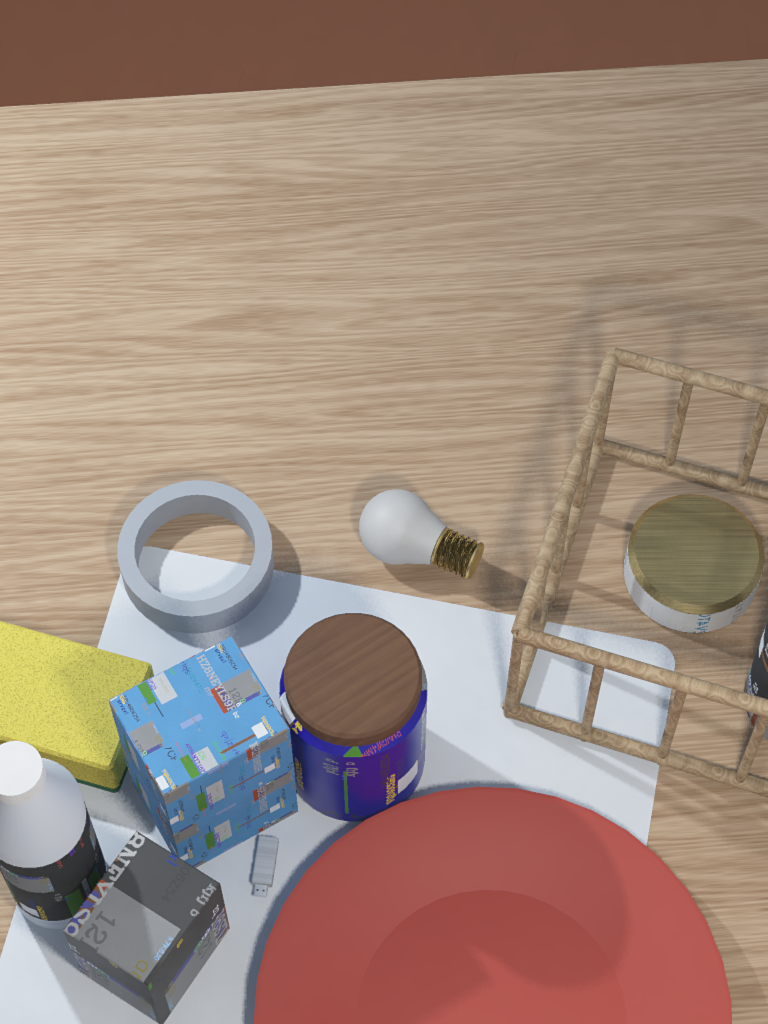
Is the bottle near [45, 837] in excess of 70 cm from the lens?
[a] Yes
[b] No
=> a
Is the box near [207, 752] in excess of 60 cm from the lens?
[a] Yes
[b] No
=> a
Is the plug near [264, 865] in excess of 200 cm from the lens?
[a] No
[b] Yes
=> a
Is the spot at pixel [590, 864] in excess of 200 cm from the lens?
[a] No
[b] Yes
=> a
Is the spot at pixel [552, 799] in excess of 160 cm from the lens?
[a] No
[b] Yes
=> a
